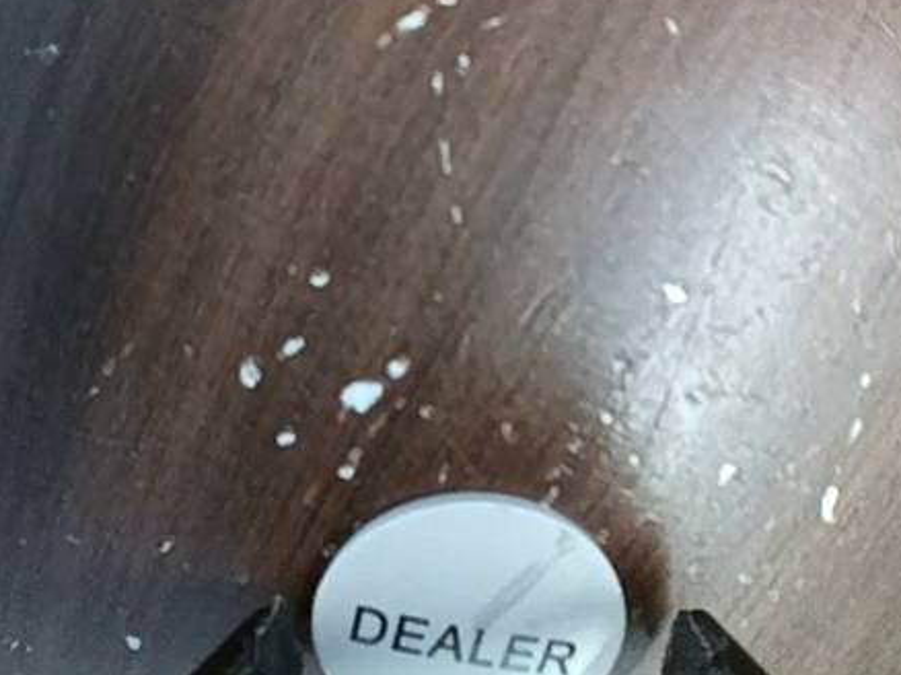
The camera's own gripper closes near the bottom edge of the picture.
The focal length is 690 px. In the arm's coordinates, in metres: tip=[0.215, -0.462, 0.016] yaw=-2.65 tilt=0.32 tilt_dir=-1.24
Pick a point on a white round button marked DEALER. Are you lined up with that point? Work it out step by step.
White round button marked DEALER: pixel (470, 620)
Where the gripper would land: (477, 632)
Gap right in the image ~ -0.001 m
Gap up in the image ~ 0.002 m
Image right, in the arm's axes = (cos(yaw), sin(yaw)) = (cos(-2.65), sin(-2.65)) = (-0.882, -0.472)
Image up, in the arm's axes = (-sin(yaw), cos(yaw)) = (0.472, -0.882)
Move = gap right * image right + gap up * image up = -0.001 * (-0.882, -0.472) + 0.002 * (0.472, -0.882) = (0.002, -0.001) m
Goal = tip + move = (0.215, -0.462) + (0.002, -0.001) = (0.217, -0.463) m
Length of the move = sqrt(0.002**2 + (-0.001)**2) = 0.002 m
Lined up (within 0.02 m)? 0.002 < 0.02, so yes
